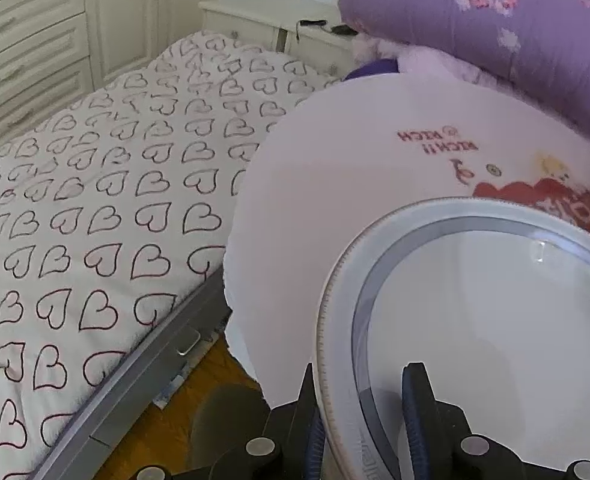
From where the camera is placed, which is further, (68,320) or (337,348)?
(68,320)

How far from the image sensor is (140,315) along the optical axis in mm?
872

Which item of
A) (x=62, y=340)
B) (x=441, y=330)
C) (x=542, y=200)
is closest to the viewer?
(x=441, y=330)

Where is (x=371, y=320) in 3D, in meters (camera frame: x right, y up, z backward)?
(0.027, -0.028, -0.134)

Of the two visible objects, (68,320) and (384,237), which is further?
(68,320)

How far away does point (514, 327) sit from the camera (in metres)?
0.154

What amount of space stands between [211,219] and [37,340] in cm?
58.2

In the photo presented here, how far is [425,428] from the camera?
0.079 m

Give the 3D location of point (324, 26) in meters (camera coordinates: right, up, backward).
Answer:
(0.097, 0.996, -1.610)

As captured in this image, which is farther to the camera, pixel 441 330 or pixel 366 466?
pixel 441 330

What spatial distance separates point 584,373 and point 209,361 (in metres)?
1.111

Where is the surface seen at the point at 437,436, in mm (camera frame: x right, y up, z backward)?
(31, -44, -75)

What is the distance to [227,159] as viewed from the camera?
4.083 ft

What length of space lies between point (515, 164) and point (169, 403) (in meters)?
1.057

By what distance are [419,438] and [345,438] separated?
0.085ft

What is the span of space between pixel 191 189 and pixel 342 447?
3.686 ft

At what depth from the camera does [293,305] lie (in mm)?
205

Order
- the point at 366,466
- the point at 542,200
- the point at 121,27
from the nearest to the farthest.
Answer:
1. the point at 366,466
2. the point at 542,200
3. the point at 121,27

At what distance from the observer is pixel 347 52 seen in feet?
5.074

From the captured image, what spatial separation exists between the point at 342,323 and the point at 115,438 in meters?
1.036

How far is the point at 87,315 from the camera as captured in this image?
33.47 inches

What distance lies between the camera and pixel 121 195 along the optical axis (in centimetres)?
111.6

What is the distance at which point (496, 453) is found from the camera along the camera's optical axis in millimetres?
65
